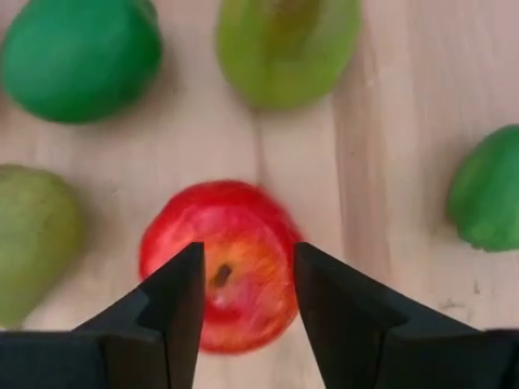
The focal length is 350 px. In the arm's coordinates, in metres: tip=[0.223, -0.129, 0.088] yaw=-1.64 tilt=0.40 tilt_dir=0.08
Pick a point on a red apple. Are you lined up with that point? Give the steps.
Red apple: at (222, 262)
Where the gripper would land: (246, 249)
Error right in the image ≈ -0.010 m
Error up in the image ≈ -0.005 m
Image right, in the arm's axes = (cos(yaw), sin(yaw)) = (cos(-1.64), sin(-1.64)) = (-0.069, -0.998)
Image up, in the arm's axes = (-sin(yaw), cos(yaw)) = (0.998, -0.069)
Move = error right × image right + error up × image up = -0.010 × (-0.069, -0.998) + (-0.005) × (0.998, -0.069) = (-0.004, 0.010) m
Target = tip + move = (0.223, -0.129) + (-0.004, 0.010) = (0.219, -0.119) m
Length of the move = √((-0.004)² + 0.010²) = 0.011 m
Lined up (within 0.02 m)? 0.011 < 0.02, so yes
